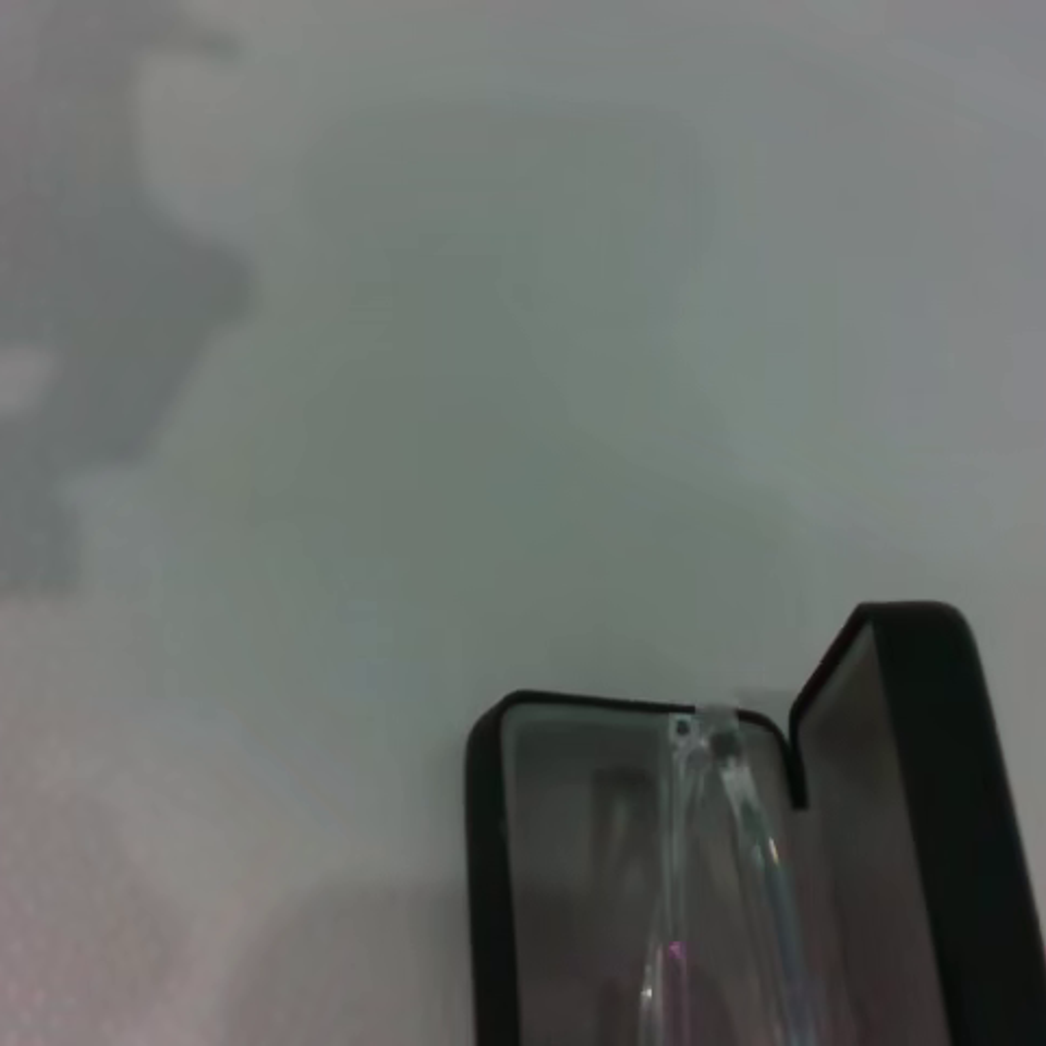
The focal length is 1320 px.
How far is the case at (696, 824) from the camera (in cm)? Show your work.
Actual span ~ 9.2 cm
Edges: (467, 824), (1014, 824)
Span in the image = 1014 - 467 = 547 px
Distance = focal length * actual span / span in the image = 1320 * 9.2 / 547 = 22.2 cm
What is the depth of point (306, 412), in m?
0.262
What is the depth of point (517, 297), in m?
0.301
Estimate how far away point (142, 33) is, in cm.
28.5
